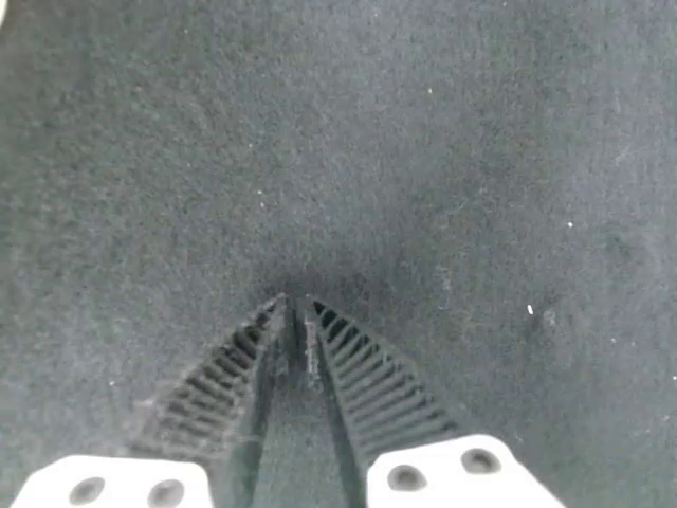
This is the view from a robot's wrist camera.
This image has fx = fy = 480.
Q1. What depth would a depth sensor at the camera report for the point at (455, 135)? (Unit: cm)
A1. 14.1 centimetres.

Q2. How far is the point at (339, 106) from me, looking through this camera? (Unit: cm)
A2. 13.3 centimetres.

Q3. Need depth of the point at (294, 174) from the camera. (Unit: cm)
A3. 13.2 centimetres.

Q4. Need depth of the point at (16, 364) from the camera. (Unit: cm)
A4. 12.1 centimetres.

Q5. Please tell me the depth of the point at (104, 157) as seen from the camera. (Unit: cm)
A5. 12.2 centimetres.

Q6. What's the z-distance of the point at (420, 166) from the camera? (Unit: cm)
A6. 13.9 centimetres.

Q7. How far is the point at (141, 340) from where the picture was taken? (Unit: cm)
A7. 12.6 centimetres.

